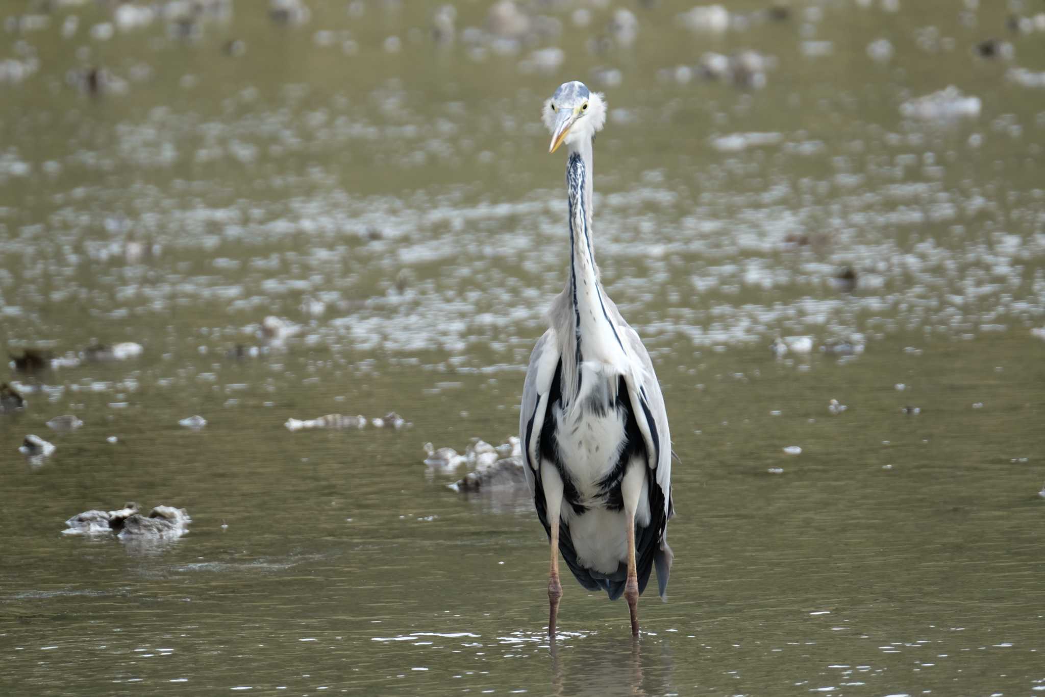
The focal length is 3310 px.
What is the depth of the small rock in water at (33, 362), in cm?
2293.7
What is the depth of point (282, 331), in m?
24.31
